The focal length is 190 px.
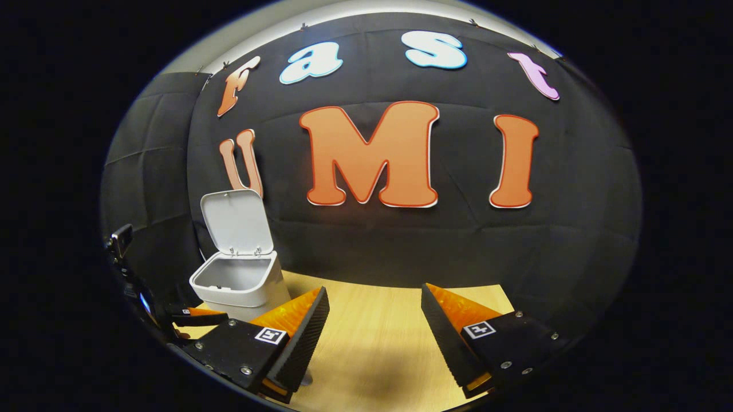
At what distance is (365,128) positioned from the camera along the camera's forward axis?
0.403m

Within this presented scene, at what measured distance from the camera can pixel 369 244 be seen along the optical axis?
20.89 inches

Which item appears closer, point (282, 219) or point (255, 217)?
point (255, 217)

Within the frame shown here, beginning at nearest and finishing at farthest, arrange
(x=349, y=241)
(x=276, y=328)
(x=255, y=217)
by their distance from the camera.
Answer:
(x=276, y=328) → (x=255, y=217) → (x=349, y=241)

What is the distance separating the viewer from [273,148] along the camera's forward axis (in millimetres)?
481

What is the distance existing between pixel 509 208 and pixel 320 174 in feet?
1.730

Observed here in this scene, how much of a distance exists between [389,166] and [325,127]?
20.1cm

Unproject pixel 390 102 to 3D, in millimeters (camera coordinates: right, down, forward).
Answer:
(55, -294, 365)

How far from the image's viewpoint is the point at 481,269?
48.3 cm

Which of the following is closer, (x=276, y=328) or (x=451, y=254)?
(x=276, y=328)

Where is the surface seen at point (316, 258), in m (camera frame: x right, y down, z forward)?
(-0.177, 0.191, 0.607)

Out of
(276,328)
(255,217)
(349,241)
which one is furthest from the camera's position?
(349,241)

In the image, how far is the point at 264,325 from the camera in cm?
7.8

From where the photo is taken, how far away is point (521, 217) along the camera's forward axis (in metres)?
0.390

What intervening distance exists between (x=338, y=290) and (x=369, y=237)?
0.905 ft

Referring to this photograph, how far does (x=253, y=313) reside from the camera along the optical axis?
0.266 meters

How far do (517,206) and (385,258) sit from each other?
1.419 feet

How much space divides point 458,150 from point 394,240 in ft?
1.047

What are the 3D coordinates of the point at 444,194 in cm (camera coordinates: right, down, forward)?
(18.9, -4.5, 42.6)

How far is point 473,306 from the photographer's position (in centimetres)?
9.1

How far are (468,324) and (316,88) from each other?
23.05 inches

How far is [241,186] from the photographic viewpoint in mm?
578

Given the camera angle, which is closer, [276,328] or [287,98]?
[276,328]
